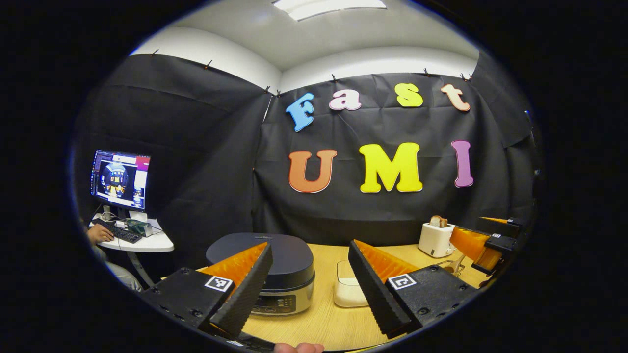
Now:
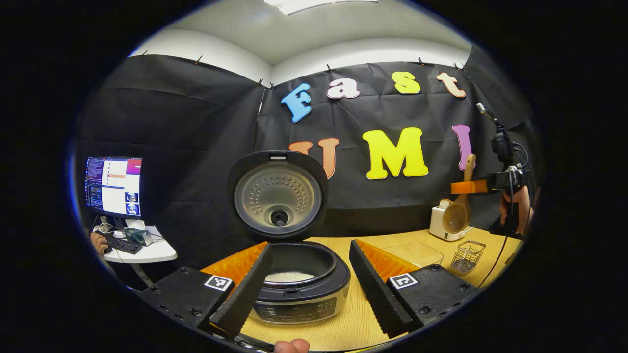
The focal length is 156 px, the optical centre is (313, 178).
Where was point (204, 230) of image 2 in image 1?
[203, 228]
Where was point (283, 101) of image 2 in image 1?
[288, 109]
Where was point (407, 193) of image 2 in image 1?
[399, 208]
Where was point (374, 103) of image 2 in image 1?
[374, 116]
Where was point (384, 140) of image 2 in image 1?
[381, 155]
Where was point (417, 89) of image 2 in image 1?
[419, 102]
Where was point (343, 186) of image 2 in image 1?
[337, 197]
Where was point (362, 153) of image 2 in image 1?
[358, 166]
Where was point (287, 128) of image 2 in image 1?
[289, 137]
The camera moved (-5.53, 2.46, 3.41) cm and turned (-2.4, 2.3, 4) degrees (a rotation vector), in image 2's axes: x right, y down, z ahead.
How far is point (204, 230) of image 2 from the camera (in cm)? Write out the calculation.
In image 1: (203, 228)
Lens distortion: too large to triangulate
Depth by eye ≈ 70.3 cm
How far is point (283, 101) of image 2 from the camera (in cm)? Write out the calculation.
In image 1: (288, 109)
Lens distortion: too large to triangulate
Depth by eye ≈ 101.1 cm
